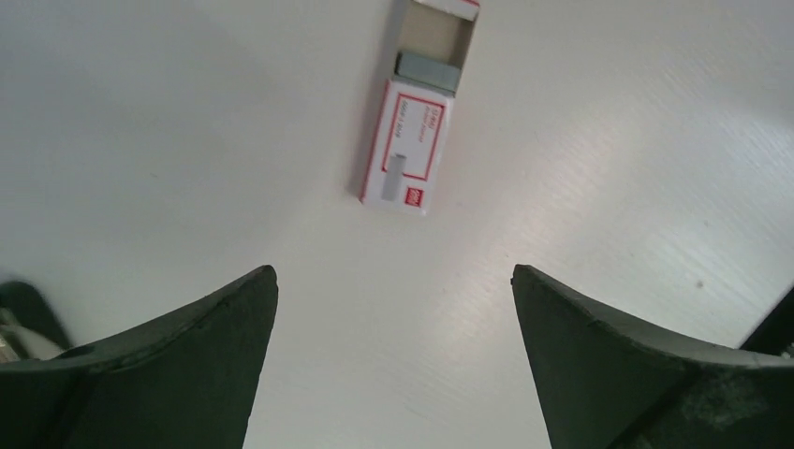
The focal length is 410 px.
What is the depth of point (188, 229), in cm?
22.6
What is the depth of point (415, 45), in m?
0.22
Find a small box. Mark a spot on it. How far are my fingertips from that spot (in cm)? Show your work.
Where the fingertips would meet: at (394, 275), depth ≈ 14.9 cm
Small box: at (412, 131), depth ≈ 22.1 cm
Ahead = object depth − fingertip depth = 22.1 − 14.9 = 7.2 cm
Right of the fingertips ≈ 0.9 cm
Down from the fingertips ≈ -7.0 cm
Total distance = √(ahead² + right² + down²) = √(7.2² + 0.9² + (-7.0)²) = 10.1 cm
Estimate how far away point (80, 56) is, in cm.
19.7
